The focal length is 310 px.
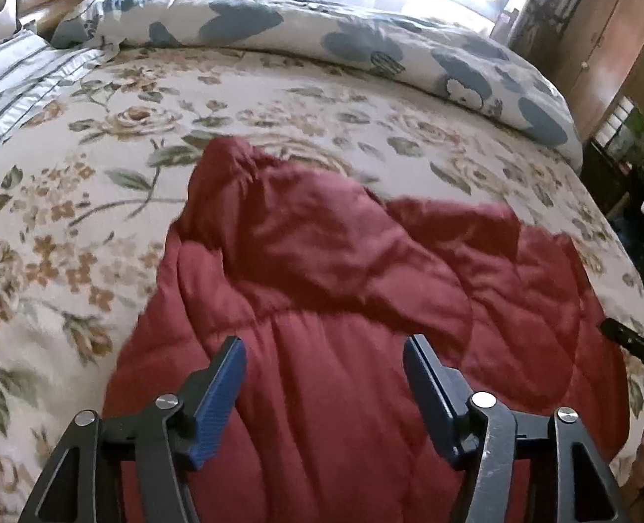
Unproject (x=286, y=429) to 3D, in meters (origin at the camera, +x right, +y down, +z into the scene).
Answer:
(-0.017, 0.081, 0.134)

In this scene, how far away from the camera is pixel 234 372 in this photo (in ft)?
0.329

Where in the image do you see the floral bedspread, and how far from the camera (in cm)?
(71, 219), 28.8 cm

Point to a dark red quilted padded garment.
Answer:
(345, 299)

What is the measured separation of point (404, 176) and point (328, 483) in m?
0.462

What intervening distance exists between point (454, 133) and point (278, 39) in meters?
0.547

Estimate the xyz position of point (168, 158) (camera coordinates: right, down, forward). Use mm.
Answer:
(-223, -149, 395)

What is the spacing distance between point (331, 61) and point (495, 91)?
1.891 ft

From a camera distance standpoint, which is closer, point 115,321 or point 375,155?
point 115,321

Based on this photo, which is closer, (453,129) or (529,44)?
(453,129)

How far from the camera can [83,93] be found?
18.09 inches

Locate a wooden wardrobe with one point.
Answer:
[618, 52]

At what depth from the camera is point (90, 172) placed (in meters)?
0.340

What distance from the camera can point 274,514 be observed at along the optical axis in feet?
0.361

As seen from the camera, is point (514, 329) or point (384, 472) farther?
point (514, 329)

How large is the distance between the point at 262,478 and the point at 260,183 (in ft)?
0.634

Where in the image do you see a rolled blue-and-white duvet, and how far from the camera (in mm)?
[320,31], 699 mm

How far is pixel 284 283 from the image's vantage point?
0.619ft

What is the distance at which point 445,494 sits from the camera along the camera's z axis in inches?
4.94

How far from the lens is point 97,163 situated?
354mm

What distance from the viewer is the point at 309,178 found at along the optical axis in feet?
0.787
